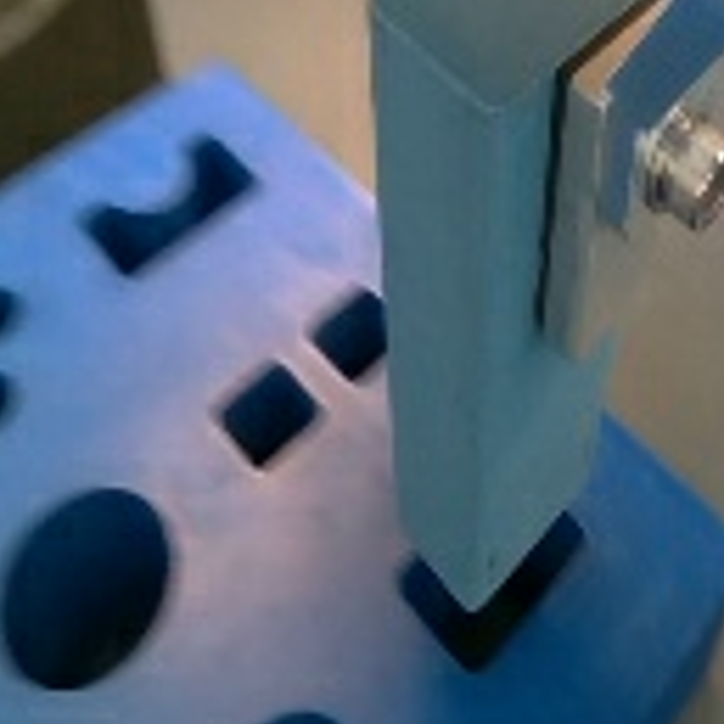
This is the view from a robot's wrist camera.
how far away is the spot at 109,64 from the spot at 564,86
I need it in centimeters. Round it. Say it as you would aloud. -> Twenty-nine centimetres.
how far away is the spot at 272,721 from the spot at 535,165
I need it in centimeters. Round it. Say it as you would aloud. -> Twelve centimetres.
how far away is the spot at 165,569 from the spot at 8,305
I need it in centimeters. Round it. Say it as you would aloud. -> Eight centimetres.
